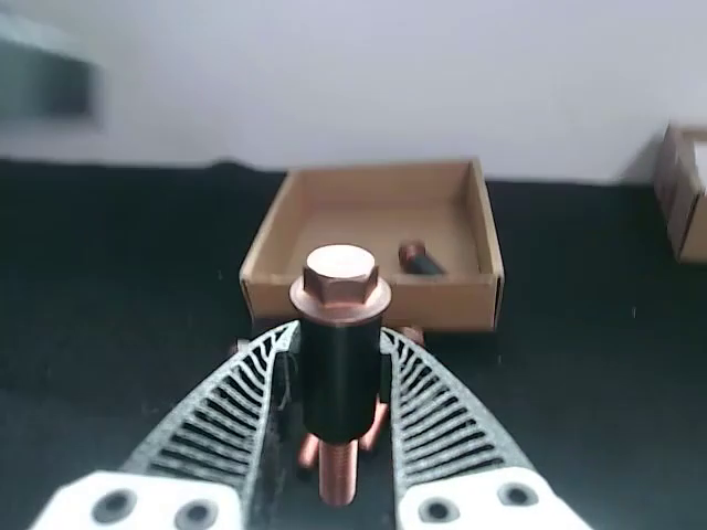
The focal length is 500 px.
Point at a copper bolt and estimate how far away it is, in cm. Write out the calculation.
Position in the image: (337, 460)
Edge pixels: (319, 473), (356, 473)
Span in pixels = 356 − 319 = 37 px
Real span ≈ 1.0 cm
Depth = focal length × real span ÷ span in pixels = 500 × 1.0 ÷ 37 = 13.5 cm
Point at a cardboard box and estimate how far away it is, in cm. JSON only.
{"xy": [369, 207], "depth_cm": 43.5}
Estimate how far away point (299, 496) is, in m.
0.240
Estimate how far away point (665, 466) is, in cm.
22.6
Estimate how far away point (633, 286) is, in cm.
33.2
